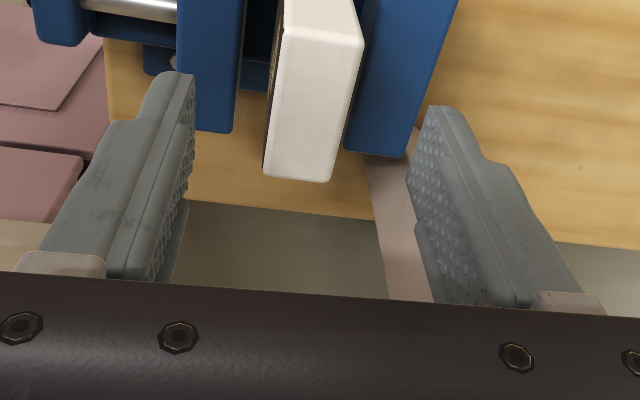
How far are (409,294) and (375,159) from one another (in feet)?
0.334

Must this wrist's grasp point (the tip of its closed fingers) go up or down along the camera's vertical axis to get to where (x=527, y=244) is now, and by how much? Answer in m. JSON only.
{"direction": "down", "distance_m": 0.030}

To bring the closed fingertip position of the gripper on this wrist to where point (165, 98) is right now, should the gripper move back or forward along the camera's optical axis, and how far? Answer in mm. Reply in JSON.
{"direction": "back", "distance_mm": 28}

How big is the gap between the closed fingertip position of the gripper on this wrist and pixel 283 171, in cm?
2.7

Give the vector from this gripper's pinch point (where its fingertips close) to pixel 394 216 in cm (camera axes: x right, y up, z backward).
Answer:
(4.1, -2.9, -10.0)

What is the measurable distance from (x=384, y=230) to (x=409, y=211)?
0.64 inches

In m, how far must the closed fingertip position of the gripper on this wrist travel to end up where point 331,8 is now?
0.043

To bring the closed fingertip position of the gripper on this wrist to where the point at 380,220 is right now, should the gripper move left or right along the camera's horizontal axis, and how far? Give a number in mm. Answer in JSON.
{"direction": "right", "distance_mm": 35}

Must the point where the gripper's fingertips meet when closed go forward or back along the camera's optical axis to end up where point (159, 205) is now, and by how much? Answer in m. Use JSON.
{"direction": "back", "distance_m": 0.057}

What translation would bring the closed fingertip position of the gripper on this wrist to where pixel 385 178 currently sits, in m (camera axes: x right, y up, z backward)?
(0.039, -0.009, -0.124)

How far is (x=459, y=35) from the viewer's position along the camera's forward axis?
11.31 inches

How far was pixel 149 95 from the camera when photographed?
125 mm

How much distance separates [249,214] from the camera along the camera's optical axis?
107.5 centimetres

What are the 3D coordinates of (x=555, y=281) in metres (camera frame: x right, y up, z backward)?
(0.044, -0.015, -0.093)

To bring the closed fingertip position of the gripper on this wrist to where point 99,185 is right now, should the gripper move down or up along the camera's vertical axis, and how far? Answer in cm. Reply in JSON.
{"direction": "down", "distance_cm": 1.8}

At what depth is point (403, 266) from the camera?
0.227 meters

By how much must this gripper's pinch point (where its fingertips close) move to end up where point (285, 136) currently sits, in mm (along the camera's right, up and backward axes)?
(-8, 0, -14)

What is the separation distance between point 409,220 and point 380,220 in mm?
21

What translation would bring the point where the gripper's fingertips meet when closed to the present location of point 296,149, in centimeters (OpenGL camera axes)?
(-0.4, -0.4, -1.8)

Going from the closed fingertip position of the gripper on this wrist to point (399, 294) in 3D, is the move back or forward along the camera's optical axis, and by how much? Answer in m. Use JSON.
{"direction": "forward", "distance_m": 0.068}
